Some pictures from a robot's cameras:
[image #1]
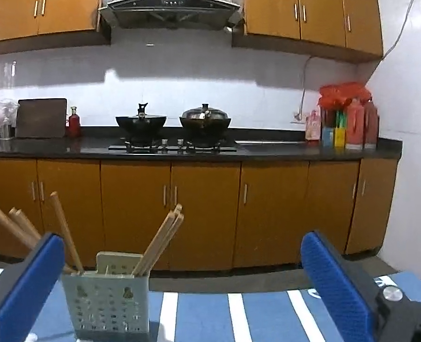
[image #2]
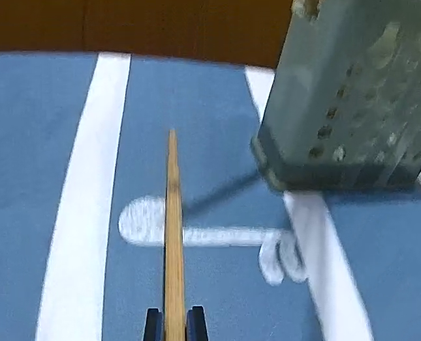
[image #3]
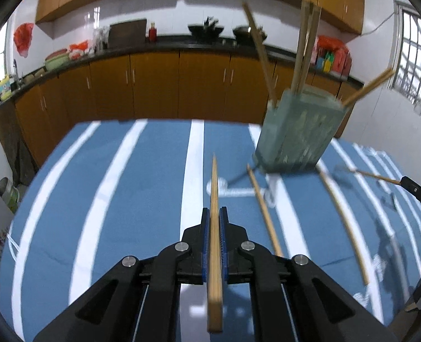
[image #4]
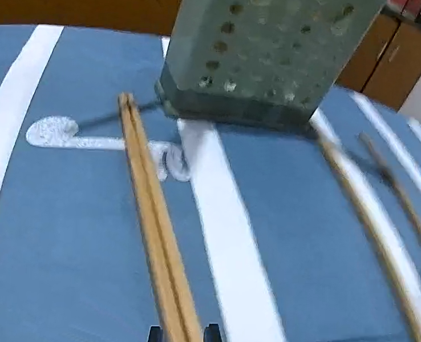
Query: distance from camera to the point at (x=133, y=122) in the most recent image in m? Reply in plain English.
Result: I'd estimate 0.22 m.
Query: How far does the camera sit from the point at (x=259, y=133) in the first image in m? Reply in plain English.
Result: It's about 2.09 m away.
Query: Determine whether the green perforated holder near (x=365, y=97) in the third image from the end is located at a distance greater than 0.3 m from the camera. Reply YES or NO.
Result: NO
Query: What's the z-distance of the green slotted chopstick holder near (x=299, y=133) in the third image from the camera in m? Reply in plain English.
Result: It's 0.23 m away.
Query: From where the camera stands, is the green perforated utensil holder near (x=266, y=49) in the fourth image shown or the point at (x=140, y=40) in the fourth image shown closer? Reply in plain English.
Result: The green perforated utensil holder near (x=266, y=49) in the fourth image shown.
